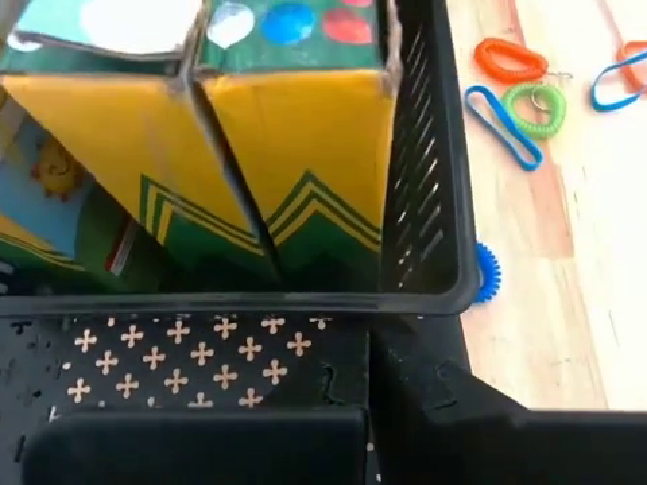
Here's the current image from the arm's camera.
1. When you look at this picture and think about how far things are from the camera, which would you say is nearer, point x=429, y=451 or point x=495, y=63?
point x=429, y=451
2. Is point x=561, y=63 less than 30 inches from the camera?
yes
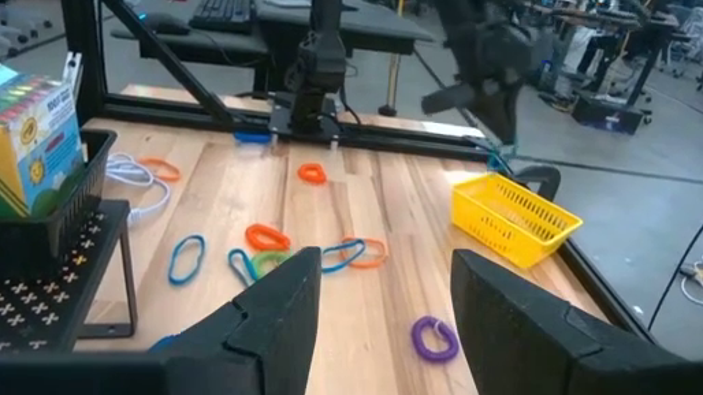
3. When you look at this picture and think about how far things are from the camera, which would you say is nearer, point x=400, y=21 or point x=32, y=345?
point x=32, y=345
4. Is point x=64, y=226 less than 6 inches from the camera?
no
